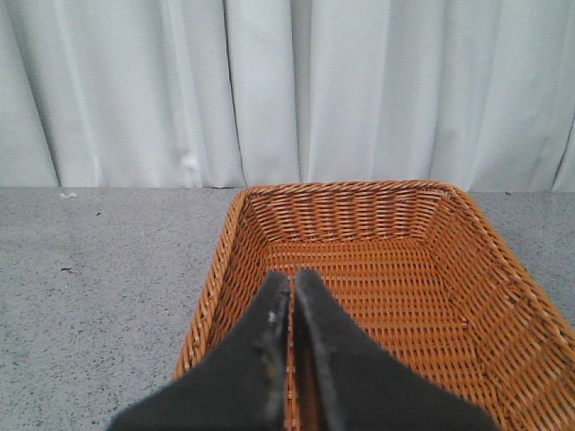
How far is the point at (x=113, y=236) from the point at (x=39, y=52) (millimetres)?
281mm
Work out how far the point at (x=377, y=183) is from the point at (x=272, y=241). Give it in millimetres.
132mm
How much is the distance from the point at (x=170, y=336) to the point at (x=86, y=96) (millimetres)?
384mm
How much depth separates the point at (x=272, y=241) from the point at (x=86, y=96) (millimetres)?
118mm
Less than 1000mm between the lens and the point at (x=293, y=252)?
yes
